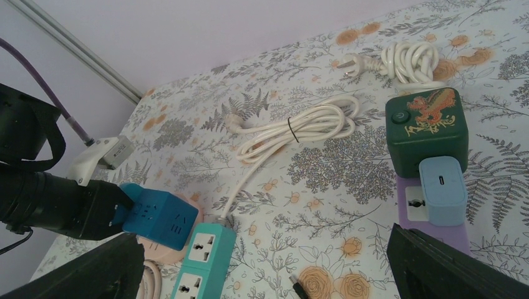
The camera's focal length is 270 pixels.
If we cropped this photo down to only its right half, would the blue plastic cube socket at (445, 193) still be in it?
yes
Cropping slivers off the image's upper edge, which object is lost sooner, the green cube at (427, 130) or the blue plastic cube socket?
the green cube
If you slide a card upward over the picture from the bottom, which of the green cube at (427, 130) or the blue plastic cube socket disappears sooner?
the blue plastic cube socket
